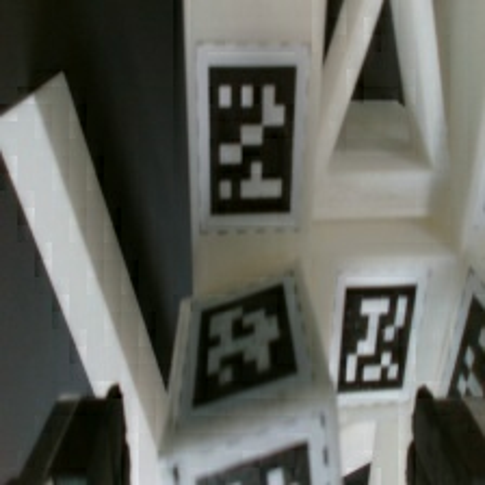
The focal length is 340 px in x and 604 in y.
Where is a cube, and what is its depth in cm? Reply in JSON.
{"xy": [254, 401], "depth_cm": 5.9}
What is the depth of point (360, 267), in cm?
8.9
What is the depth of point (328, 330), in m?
0.092
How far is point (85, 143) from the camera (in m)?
0.179
